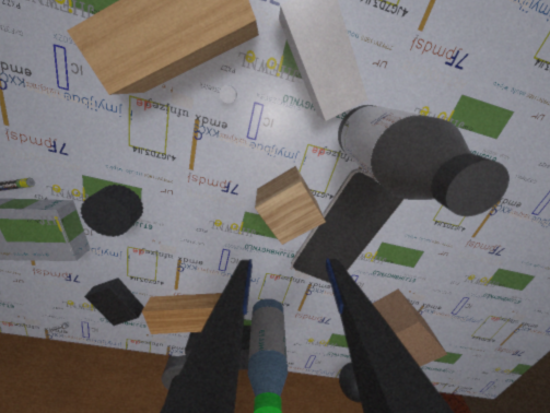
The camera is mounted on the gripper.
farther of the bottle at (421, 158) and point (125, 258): point (125, 258)
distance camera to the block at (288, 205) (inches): 10
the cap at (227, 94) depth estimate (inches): 9
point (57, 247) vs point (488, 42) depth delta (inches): 2
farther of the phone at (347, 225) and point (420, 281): point (420, 281)
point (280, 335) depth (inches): 13
